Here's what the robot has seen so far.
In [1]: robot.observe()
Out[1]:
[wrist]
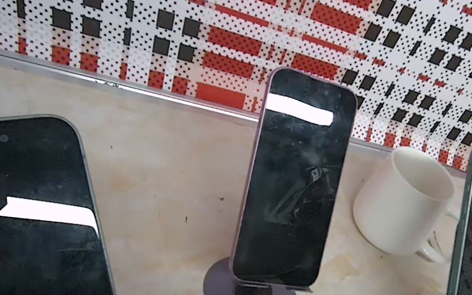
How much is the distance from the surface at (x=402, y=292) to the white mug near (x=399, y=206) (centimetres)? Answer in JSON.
{"estimate_cm": 8.7}
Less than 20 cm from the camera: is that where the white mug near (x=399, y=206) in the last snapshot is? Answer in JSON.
{"estimate": false}
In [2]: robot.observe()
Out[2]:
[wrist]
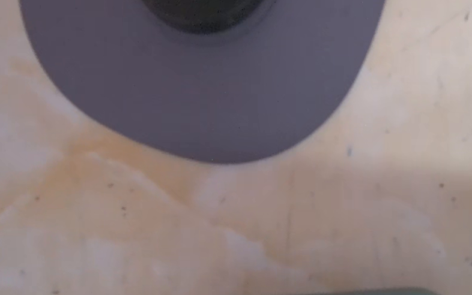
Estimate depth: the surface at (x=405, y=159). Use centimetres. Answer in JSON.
{"estimate_cm": 9.0}
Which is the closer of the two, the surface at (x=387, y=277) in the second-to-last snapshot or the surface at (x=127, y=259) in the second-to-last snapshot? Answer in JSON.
{"estimate": "surface at (x=127, y=259) in the second-to-last snapshot"}
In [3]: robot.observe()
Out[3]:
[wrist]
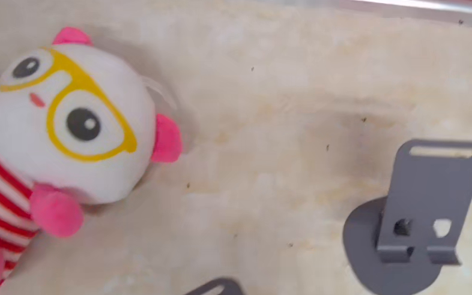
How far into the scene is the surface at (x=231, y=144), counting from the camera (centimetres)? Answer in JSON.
{"estimate_cm": 37.6}
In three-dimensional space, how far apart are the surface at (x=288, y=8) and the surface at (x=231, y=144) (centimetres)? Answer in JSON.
{"estimate_cm": 16.7}
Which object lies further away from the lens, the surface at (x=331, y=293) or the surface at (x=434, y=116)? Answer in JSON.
{"estimate": "surface at (x=434, y=116)"}
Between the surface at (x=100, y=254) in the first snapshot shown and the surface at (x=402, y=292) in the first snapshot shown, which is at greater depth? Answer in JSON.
{"estimate": "surface at (x=402, y=292) in the first snapshot shown"}
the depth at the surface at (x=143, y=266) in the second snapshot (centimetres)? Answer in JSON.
{"estimate_cm": 9.9}
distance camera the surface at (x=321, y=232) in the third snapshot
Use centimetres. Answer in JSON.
{"estimate_cm": 33.1}
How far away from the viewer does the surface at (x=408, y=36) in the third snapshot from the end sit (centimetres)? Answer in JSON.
{"estimate_cm": 54.5}
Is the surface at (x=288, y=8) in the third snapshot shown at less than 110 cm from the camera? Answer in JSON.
{"estimate": true}
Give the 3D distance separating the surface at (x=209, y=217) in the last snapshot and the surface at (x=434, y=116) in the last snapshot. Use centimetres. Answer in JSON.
{"estimate_cm": 23.6}
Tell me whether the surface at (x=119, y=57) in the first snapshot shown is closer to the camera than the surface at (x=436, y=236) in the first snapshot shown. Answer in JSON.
{"estimate": false}
